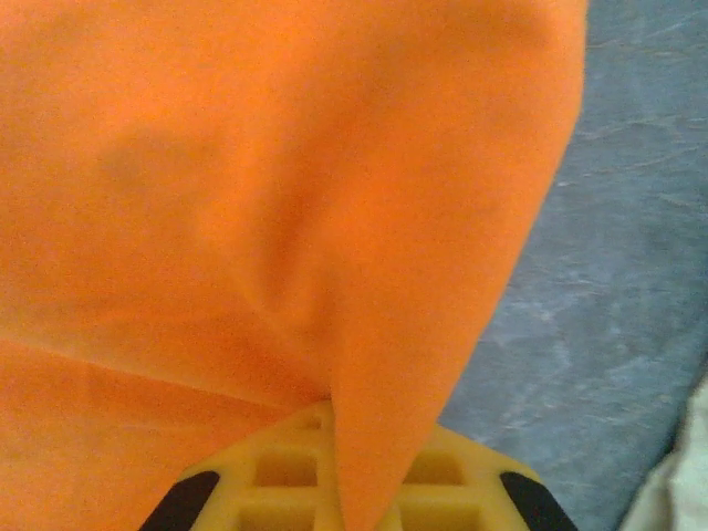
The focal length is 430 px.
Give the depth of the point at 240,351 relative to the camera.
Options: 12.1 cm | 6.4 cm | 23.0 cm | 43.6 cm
12.1 cm
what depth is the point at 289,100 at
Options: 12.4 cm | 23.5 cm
12.4 cm
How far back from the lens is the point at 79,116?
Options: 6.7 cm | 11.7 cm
11.7 cm
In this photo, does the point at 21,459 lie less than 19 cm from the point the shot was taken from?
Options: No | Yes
Yes
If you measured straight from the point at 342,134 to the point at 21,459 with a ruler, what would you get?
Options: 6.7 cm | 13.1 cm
13.1 cm
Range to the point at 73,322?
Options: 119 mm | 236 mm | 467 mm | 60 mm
119 mm
